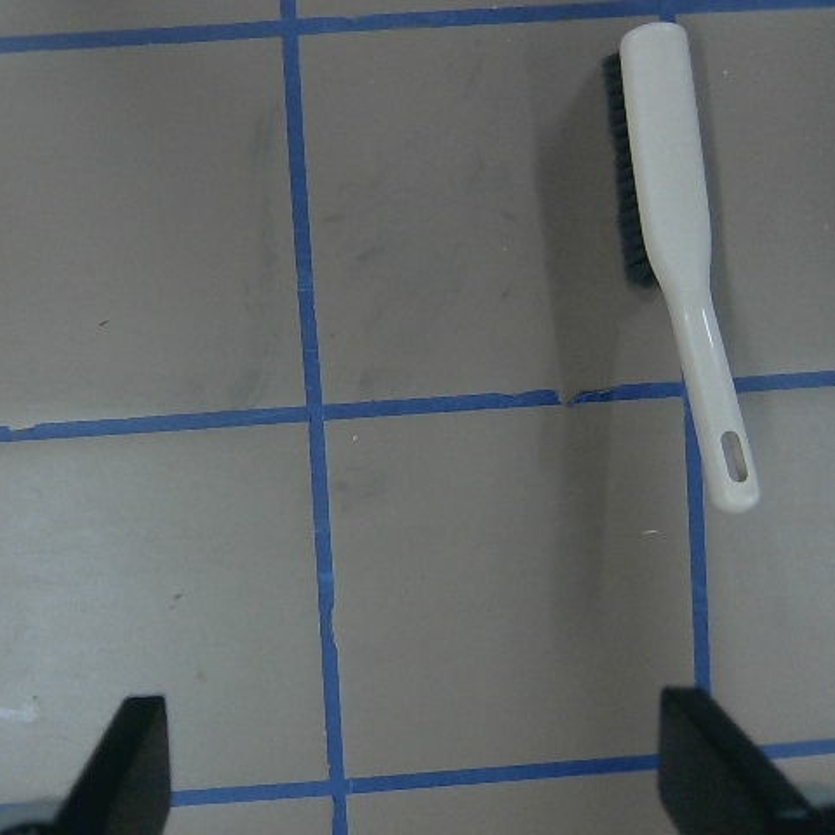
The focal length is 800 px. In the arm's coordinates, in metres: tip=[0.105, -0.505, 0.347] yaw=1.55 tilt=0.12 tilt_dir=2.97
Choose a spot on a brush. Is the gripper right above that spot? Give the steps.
Brush: pixel (649, 82)
Going straight down, the gripper lands at: (362, 524)
Gap right in the picture ≈ 0.166 m
Gap up in the picture ≈ 0.252 m
Picture right, in the arm's axes = (cos(yaw), sin(yaw)) = (cos(1.55), sin(1.55)) = (0.021, 1.000)
Picture up, in the arm's axes = (-sin(yaw), cos(yaw)) = (-1.000, 0.021)
Move = gap right × picture right + gap up × picture up = 0.166 × (0.021, 1.000) + 0.252 × (-1.000, 0.021) = (-0.249, 0.171) m
Target = tip + move = (0.105, -0.505) + (-0.249, 0.171) = (-0.144, -0.334) m
Distance to move = √((-0.249)² + 0.171²) = 0.302 m
Lined up (within 0.02 m)? 0.302 ≥ 0.02, so no
